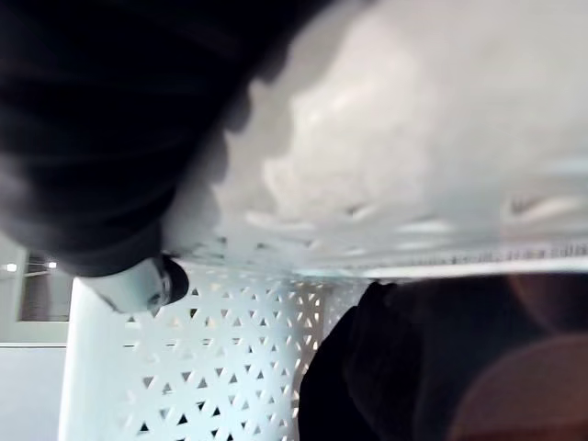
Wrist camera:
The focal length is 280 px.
**Question:** What is the distance between the camera and pixel (204, 426)? A rough figure will do.
**Answer:** Roughly 5 inches.

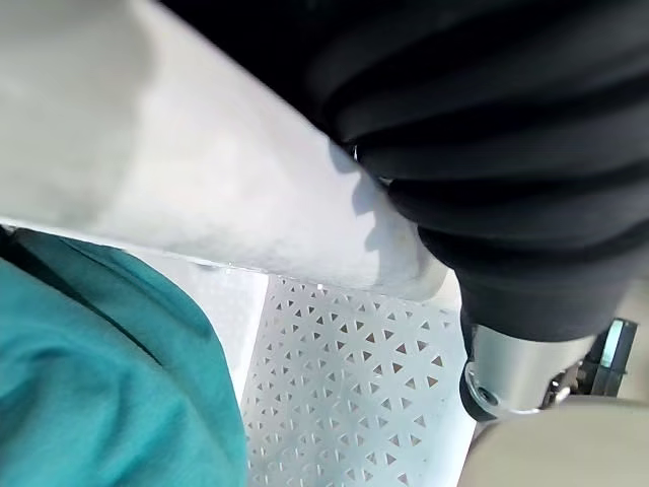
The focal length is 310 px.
**Question:** What is the distance between the camera and pixel (145, 246)? A rough figure will do.
**Answer:** Roughly 3 inches.

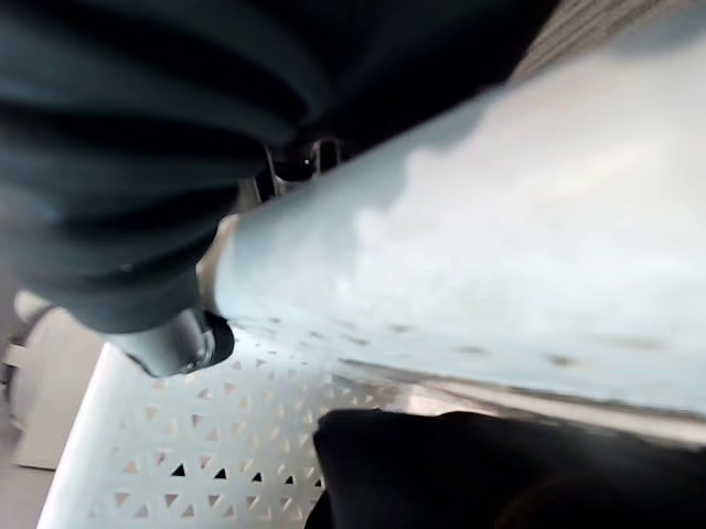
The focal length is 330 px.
**Question:** What is the distance between the camera and pixel (275, 493)? A rough figure will do.
**Answer:** Roughly 6 inches.

